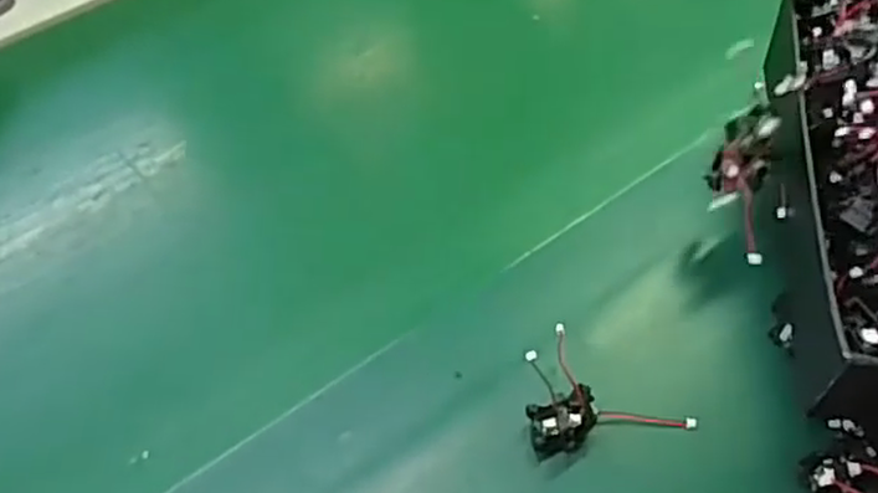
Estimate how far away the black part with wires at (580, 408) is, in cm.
44.4
